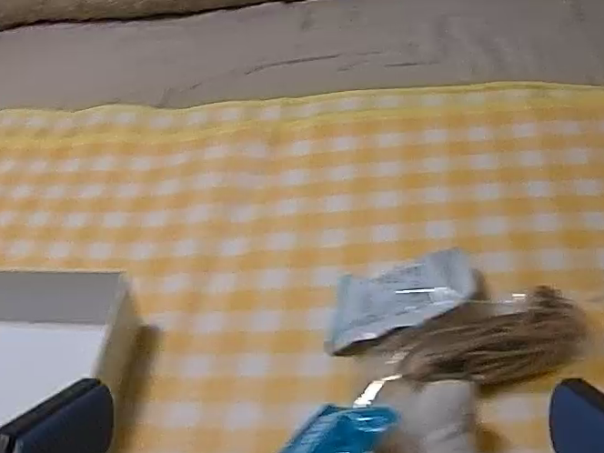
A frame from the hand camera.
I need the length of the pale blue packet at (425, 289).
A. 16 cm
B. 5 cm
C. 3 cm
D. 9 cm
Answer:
D
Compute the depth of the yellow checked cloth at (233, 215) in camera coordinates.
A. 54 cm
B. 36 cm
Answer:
A
